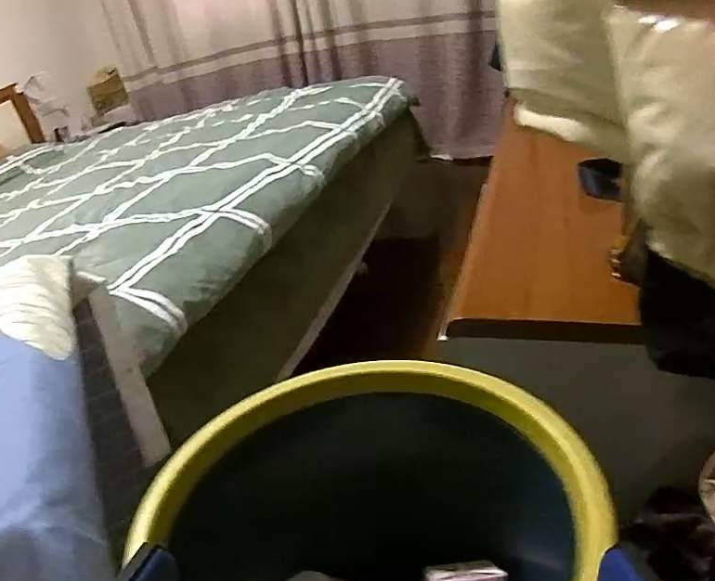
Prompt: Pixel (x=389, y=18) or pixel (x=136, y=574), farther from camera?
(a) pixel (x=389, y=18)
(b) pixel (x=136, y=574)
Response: a

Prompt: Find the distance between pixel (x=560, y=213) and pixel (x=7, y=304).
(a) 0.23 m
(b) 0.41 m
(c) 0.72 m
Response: c

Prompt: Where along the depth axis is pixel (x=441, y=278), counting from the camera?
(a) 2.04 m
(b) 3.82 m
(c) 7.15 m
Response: a

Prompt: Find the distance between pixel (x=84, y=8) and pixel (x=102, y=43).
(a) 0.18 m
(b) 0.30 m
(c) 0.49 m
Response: b

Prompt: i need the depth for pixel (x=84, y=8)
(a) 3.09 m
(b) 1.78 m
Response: a

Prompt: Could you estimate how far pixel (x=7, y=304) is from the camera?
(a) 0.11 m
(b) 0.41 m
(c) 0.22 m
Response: b

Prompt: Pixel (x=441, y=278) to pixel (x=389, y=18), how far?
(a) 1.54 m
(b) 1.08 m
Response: a

